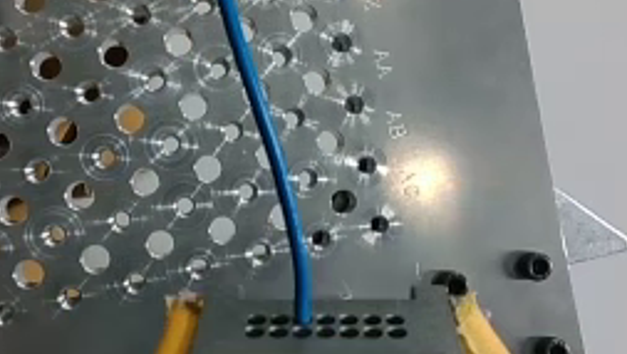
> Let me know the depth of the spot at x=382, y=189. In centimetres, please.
~24.3 cm
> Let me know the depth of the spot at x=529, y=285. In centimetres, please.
~25.1 cm
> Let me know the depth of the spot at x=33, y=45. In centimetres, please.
~22.6 cm
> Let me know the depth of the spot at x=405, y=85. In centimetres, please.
~24.4 cm
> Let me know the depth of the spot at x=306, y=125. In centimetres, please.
~23.9 cm
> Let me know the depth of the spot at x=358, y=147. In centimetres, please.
~24.2 cm
